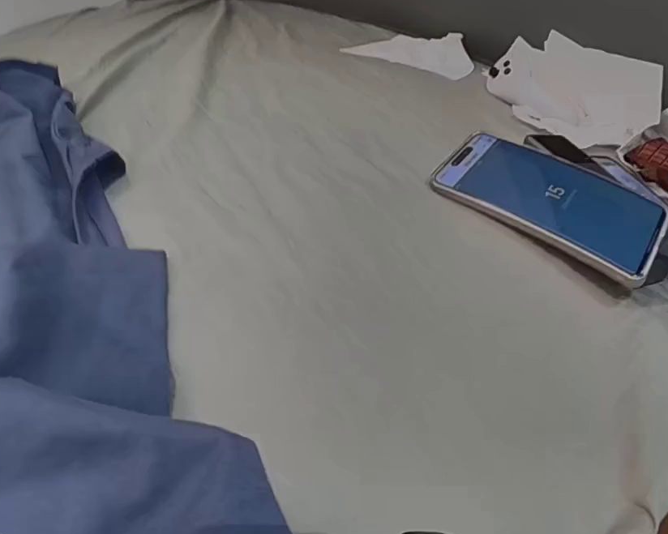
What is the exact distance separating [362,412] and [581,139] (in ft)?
1.289

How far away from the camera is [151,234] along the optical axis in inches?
9.85

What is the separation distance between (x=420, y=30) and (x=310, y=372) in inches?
25.31

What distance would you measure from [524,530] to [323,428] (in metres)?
0.088

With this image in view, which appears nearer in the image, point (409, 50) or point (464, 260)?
point (464, 260)

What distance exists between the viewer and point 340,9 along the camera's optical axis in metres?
0.779

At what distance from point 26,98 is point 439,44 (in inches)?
21.05

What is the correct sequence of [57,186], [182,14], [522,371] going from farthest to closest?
[182,14] > [57,186] > [522,371]

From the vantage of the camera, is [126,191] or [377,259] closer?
[377,259]

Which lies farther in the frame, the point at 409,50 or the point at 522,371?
the point at 409,50

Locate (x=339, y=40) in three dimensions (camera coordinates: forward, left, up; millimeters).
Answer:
(648, -24, 338)

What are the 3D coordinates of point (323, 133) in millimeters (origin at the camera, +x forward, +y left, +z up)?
(373, 6, 109)

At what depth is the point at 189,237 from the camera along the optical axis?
0.823ft

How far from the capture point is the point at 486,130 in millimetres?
420

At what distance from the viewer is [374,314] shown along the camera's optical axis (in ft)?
0.721

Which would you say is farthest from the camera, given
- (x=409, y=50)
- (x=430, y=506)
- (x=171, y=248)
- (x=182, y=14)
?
(x=182, y=14)

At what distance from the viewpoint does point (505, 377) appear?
0.655 feet

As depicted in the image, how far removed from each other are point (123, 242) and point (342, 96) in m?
0.289

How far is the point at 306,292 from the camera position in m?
0.226

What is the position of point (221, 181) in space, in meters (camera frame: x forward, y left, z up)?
(0.301, 0.073, 0.058)

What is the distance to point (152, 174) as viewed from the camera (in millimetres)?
305

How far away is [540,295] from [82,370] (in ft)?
0.767

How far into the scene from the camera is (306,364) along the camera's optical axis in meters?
0.192
